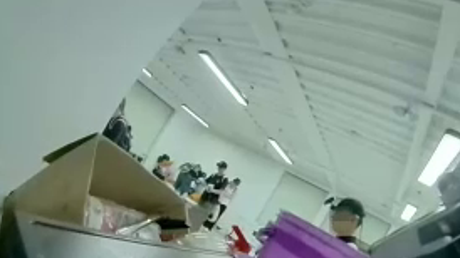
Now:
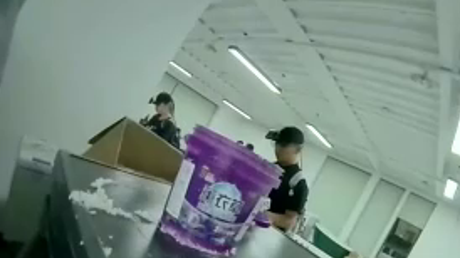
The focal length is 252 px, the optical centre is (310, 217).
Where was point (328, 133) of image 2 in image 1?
[289, 149]
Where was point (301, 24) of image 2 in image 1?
[282, 38]
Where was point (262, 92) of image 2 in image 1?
[226, 101]
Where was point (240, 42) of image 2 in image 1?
[213, 48]
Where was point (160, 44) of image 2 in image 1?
[140, 40]
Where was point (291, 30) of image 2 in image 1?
[272, 44]
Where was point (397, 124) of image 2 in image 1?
[363, 149]
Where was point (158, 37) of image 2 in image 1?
[139, 31]
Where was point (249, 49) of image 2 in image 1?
[220, 56]
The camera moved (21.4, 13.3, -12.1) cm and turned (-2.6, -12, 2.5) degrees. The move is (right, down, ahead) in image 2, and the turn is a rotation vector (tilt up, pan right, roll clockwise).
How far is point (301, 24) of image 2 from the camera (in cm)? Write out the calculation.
In image 1: (282, 38)
Lens distortion: too large to triangulate
Depth by eye: about 235.0 cm
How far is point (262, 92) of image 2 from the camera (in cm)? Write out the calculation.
In image 1: (226, 101)
Lens distortion: too large to triangulate
Depth by eye: about 441.2 cm
